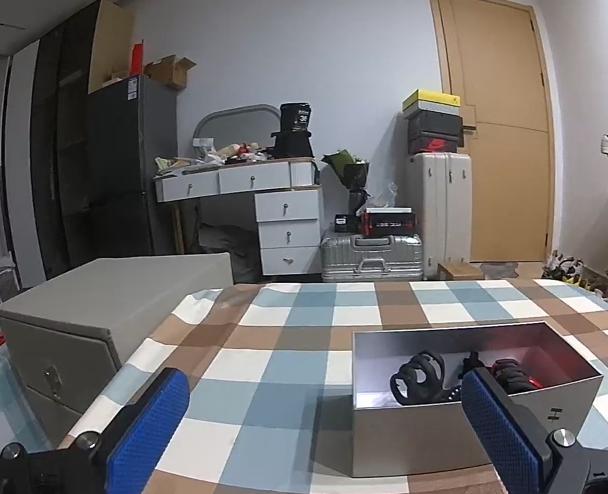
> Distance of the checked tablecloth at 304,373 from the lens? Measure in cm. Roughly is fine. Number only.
30
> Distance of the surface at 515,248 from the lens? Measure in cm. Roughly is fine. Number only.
202
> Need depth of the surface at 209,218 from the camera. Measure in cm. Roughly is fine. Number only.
220
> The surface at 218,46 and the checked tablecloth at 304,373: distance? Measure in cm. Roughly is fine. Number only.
240
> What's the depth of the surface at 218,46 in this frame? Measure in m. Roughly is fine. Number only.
1.97
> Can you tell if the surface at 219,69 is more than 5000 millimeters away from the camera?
no
